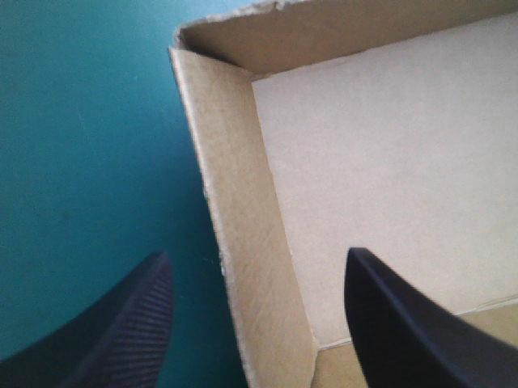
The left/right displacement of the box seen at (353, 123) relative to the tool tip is 2.3 inches right.
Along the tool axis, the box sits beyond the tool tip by 5.4 inches.
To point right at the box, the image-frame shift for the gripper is up.
